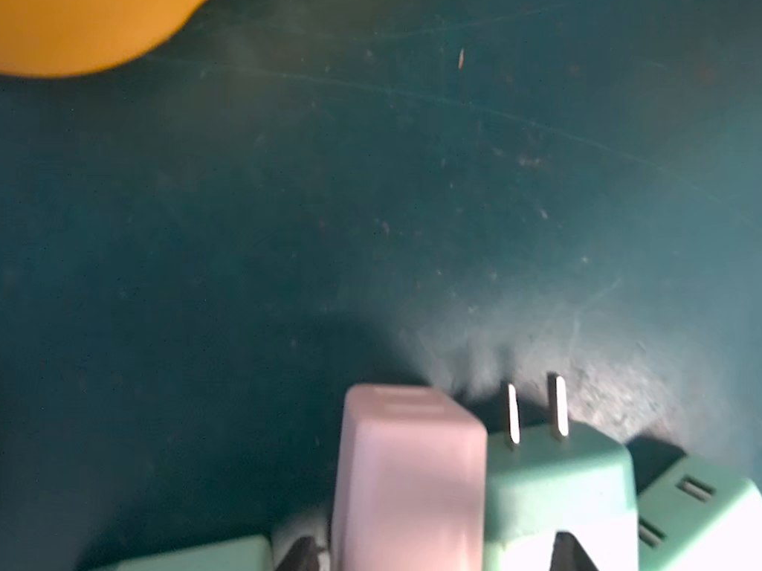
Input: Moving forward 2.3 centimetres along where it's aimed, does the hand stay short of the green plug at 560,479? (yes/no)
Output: no
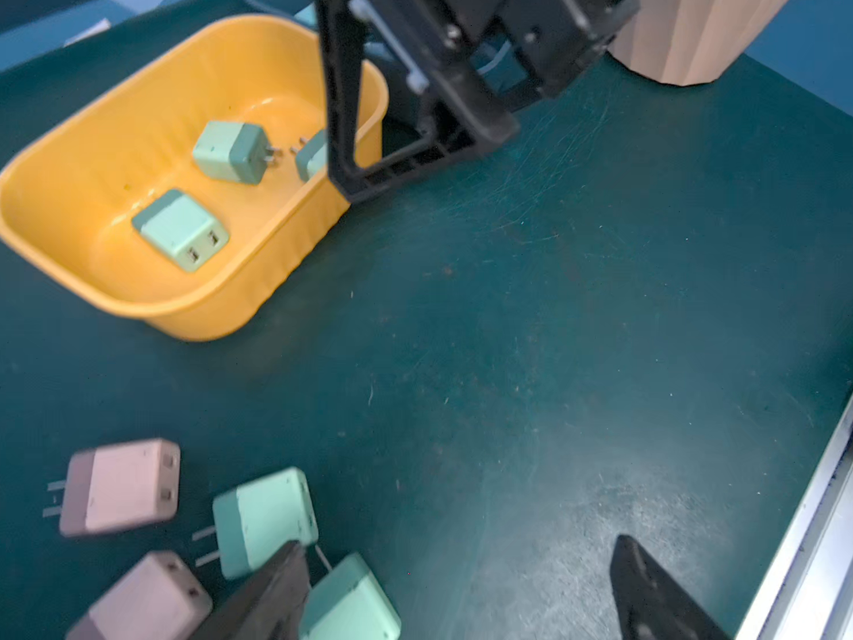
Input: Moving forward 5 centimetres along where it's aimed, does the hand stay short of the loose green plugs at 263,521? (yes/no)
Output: yes
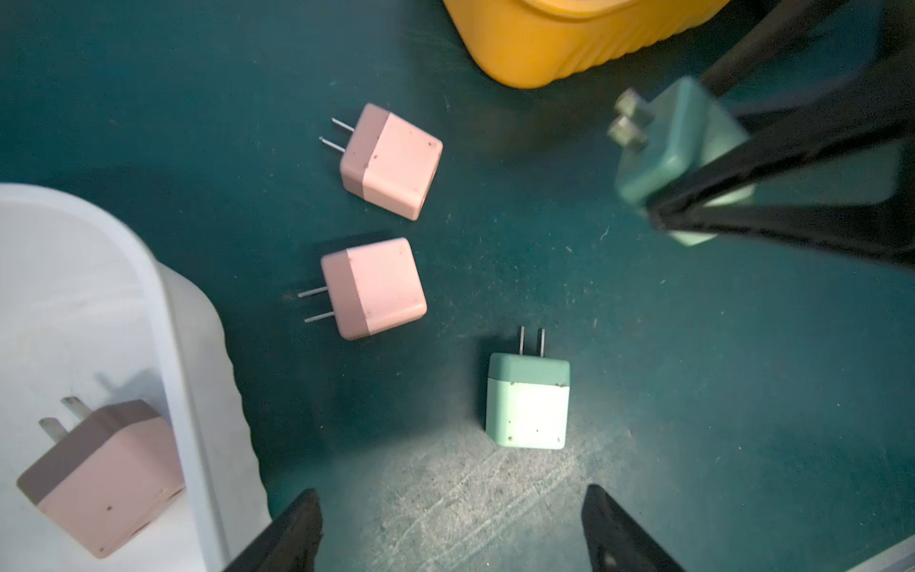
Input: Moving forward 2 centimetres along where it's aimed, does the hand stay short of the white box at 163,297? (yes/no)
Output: yes
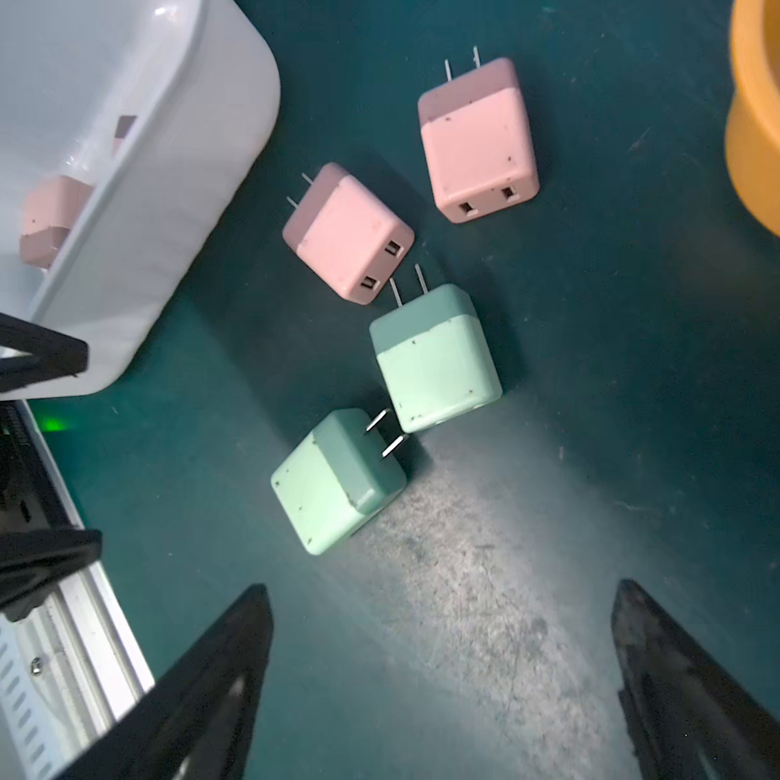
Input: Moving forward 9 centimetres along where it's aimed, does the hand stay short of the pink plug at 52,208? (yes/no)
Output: yes
